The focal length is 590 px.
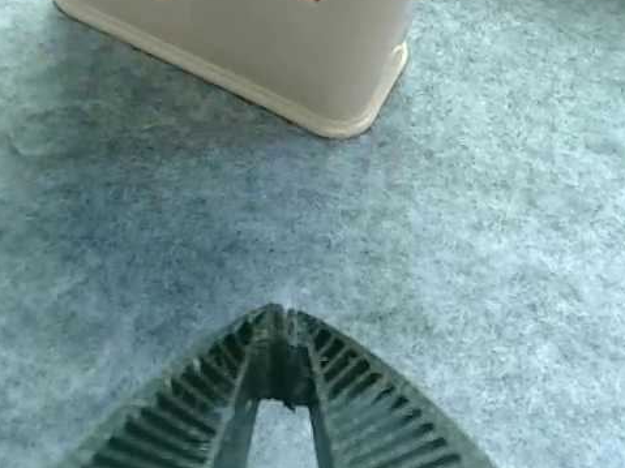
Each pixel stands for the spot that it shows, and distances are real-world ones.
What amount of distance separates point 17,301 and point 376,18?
0.463ft

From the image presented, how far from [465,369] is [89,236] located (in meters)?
0.128

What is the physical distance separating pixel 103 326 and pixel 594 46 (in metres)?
0.262

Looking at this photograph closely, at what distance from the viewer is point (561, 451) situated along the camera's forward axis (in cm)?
18.4

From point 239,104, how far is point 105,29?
0.208 feet

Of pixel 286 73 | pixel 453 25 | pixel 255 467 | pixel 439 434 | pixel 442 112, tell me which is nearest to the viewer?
pixel 439 434

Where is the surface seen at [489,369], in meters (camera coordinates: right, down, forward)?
(0.058, 0.044, 0.193)

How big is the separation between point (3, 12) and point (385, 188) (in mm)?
166

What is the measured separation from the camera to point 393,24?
194mm

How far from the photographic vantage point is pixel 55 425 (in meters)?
0.163

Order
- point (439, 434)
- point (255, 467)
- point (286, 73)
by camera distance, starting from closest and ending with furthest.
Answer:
point (439, 434)
point (255, 467)
point (286, 73)

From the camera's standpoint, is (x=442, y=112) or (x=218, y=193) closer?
(x=218, y=193)

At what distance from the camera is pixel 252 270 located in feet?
0.638

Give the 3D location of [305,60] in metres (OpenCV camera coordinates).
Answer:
(-0.002, -0.064, 0.213)

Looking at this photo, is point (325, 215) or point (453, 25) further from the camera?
point (453, 25)

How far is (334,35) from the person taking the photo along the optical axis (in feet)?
0.652

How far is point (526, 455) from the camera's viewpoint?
182 mm

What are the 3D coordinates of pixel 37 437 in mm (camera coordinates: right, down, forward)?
(-73, 54, 161)

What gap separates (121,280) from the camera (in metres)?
0.185

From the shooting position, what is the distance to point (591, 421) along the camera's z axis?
19.1 cm

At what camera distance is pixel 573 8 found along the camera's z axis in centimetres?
30.2

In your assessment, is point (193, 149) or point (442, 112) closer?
point (193, 149)

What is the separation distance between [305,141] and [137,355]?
10.0 centimetres
